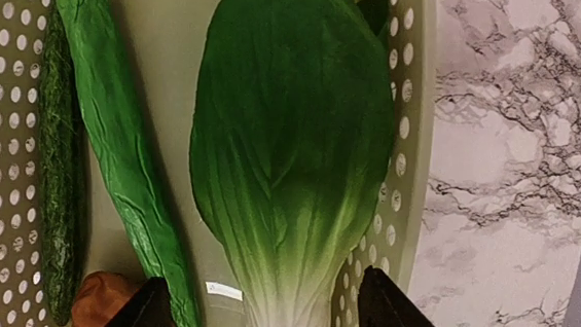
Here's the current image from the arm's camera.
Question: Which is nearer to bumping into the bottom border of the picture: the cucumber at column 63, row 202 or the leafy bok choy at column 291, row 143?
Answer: The cucumber.

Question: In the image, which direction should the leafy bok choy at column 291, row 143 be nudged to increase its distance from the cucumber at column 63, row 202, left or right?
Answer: Right.

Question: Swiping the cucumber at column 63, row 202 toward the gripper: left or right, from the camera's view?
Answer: Right.

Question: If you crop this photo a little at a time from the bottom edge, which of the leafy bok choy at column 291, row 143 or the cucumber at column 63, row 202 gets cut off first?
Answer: The cucumber.

